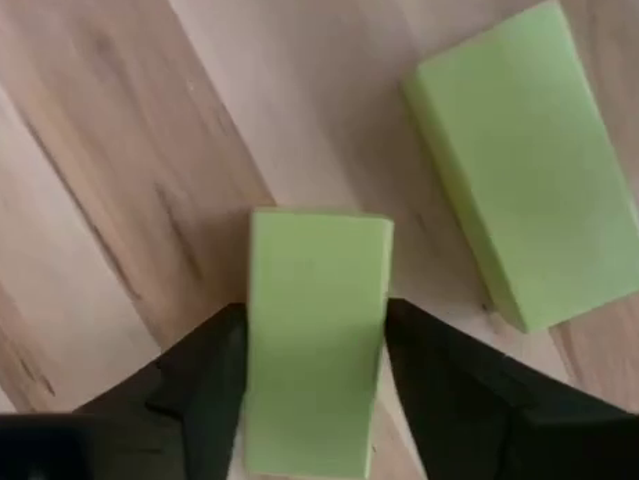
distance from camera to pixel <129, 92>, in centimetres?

About 10.5 cm

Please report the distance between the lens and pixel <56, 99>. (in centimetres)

About 10.4 cm

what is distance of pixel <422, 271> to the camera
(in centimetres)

About 11.5 cm

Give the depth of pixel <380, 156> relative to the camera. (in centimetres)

About 11.0 cm

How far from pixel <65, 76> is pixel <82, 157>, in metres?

About 0.019 m

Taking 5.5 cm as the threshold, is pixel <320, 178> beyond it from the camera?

Yes

